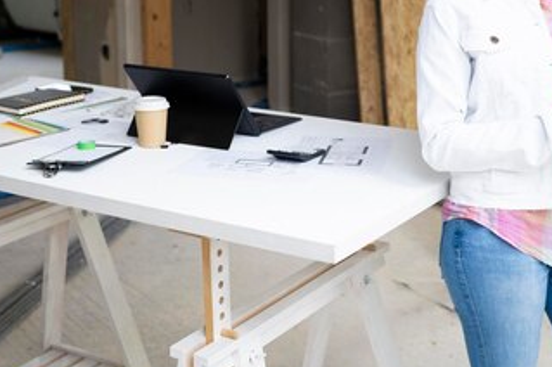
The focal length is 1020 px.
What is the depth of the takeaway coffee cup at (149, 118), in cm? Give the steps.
Edges: (153, 95), (148, 148)
True size across the view ≈ 11.9 cm
Size in pixels = √((153 - 148)² + (148 - 95)²) = 53 px
Distance from the camera = focal length · true size / size in pixels = 1020 · 11.9 / 53 = 229.0 cm
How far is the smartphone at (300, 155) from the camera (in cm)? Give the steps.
Edges: (267, 153), (326, 153)
True size across the view ≈ 12.6 cm
Size in pixels = 326 - 267 = 59 px
Distance from the camera = focal length · true size / size in pixels = 1020 · 12.6 / 59 = 217.8 cm
